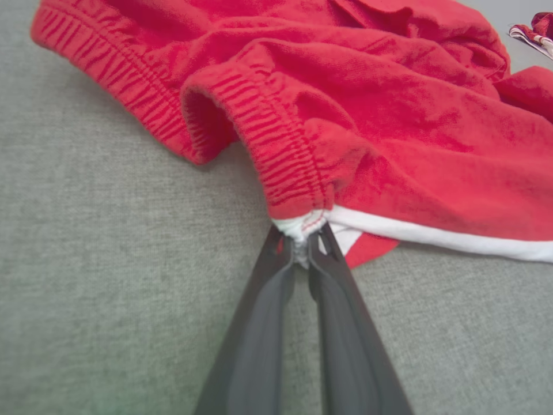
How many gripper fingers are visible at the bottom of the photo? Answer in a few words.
Two fingers
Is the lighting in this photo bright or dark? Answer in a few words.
Bright
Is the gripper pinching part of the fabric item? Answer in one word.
Yes
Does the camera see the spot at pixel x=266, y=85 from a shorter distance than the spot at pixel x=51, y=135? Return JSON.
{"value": true}
